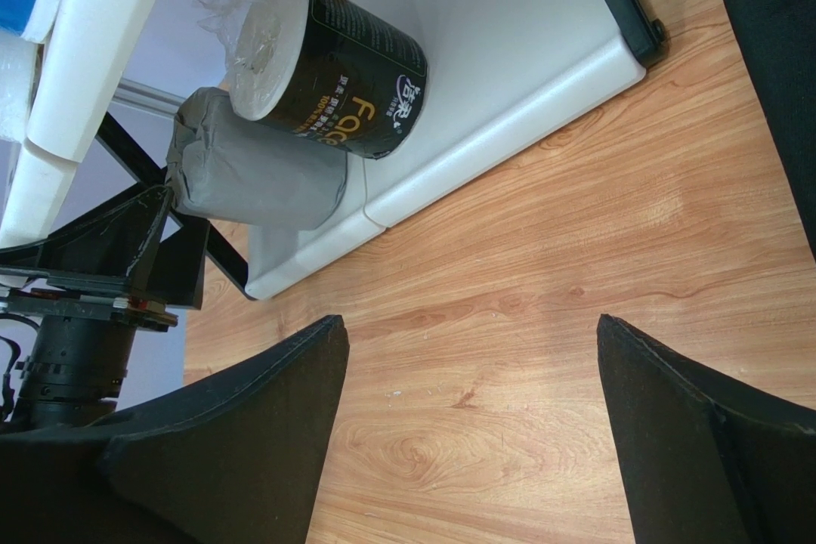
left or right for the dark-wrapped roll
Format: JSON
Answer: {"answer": "left"}
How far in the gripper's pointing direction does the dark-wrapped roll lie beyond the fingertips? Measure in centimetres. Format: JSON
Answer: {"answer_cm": 21.3}
